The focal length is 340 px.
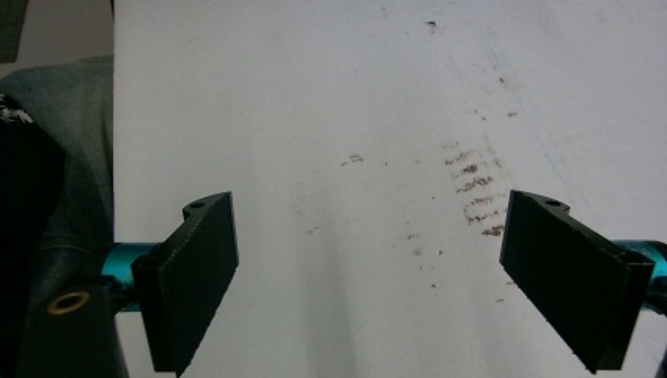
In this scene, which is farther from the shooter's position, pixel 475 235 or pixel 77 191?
pixel 77 191

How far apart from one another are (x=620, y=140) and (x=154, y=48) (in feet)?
1.209

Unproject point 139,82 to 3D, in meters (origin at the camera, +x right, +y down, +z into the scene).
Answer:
(-0.148, -0.081, 0.259)

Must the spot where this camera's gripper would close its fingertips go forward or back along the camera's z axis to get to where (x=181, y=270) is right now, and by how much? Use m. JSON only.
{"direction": "back", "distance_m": 0.040}

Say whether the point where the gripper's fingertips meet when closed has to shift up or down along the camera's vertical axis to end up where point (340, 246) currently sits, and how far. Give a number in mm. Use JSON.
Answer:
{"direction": "down", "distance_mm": 31}

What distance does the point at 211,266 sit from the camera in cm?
8.7

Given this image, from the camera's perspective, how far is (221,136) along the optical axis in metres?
0.246

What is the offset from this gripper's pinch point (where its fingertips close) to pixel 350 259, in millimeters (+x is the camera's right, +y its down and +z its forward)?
(2, 38, 106)

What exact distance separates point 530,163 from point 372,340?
16.9cm

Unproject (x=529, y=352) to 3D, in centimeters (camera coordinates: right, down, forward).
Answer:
(11.7, 9.7, 20.2)

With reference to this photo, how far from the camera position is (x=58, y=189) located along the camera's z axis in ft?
1.118

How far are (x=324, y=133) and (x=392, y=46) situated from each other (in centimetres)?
9.9

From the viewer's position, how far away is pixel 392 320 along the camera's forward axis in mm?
206

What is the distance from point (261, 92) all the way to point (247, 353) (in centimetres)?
18.0

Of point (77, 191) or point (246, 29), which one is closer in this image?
point (246, 29)

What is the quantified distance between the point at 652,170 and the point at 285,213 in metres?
0.267

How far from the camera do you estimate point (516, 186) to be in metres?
0.240

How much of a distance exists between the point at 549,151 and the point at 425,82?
4.15 inches

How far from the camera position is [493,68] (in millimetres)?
277

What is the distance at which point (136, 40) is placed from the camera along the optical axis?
27.3 cm

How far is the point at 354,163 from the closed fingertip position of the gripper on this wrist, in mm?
133

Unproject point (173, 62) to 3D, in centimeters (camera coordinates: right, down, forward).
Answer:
(-12.5, -9.9, 26.7)

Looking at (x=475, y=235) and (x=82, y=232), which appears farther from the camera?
(x=82, y=232)

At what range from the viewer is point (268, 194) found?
232 mm

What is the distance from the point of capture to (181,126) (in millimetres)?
248

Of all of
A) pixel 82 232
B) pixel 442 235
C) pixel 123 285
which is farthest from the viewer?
pixel 82 232

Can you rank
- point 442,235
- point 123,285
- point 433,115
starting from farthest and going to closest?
point 433,115 → point 442,235 → point 123,285
